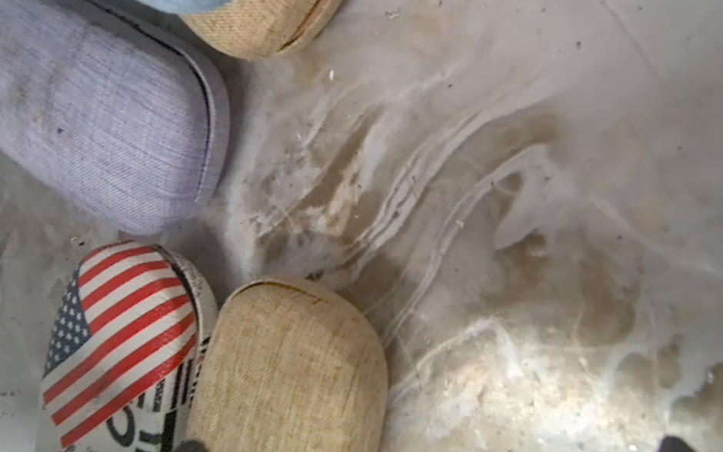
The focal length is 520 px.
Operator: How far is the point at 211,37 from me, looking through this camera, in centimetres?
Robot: approx. 15.9 centimetres
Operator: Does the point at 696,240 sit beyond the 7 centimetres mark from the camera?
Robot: yes
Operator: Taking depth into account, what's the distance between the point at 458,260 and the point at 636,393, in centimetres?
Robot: approx. 5.8 centimetres
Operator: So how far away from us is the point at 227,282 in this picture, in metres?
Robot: approx. 0.203 metres
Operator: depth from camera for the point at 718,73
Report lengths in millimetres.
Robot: approx. 112 millimetres
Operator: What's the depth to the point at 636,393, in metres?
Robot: approx. 0.132 metres
